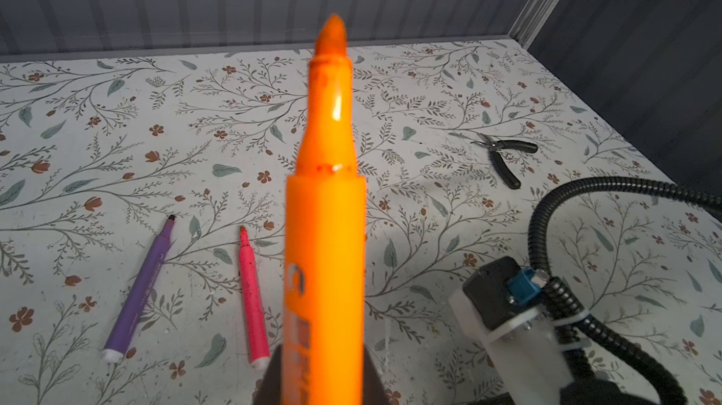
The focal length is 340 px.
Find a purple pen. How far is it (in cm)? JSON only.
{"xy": [118, 343], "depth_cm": 26.1}
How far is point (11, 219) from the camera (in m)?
0.318
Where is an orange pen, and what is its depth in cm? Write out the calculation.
Position in the image: (325, 184)
Edges: (285, 242), (364, 244)
Apparent size = sqrt((364 - 285)**2 + (244 - 242)**2) = 79 px
Physical size ~ 1.4 cm
Distance = focal length * physical size / apparent size = 340 * 1.4 / 79 = 6.0 cm
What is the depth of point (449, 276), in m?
0.357
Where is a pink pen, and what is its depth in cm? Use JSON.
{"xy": [247, 258], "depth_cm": 31.9}
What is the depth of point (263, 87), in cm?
49.6
